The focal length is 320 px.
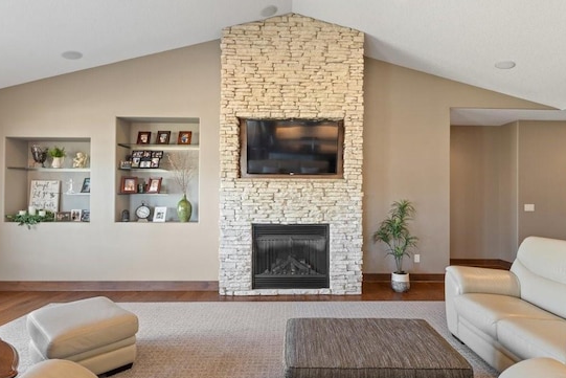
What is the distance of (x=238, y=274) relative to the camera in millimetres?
4339

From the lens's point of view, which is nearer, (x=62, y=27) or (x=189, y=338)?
(x=189, y=338)

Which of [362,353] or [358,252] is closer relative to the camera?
[362,353]

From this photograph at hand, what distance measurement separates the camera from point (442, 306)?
378cm

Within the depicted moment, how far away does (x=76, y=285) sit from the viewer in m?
4.51

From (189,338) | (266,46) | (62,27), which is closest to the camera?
(189,338)

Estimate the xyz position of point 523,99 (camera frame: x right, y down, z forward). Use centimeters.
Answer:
(367, -135, 480)

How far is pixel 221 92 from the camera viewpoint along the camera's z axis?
4.44m

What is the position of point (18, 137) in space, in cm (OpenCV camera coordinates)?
(-374, -72, 467)

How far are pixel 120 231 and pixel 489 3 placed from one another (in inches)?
200

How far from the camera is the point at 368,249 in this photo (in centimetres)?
474

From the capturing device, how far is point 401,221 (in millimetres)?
4576

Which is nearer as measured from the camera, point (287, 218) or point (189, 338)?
point (189, 338)

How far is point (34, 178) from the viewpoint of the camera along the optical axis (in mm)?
4942

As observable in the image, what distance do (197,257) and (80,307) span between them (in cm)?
202

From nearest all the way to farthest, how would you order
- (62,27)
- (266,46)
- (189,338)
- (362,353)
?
(362,353)
(189,338)
(62,27)
(266,46)

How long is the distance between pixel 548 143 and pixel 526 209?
3.99 ft

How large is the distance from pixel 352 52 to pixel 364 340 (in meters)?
3.72

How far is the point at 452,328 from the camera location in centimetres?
290

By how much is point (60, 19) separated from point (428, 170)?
16.3 ft

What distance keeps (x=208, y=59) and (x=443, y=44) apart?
3.13 meters

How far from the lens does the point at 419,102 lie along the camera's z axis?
480cm

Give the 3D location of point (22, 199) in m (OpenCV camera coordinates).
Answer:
(-3.83, 0.15, 4.85)
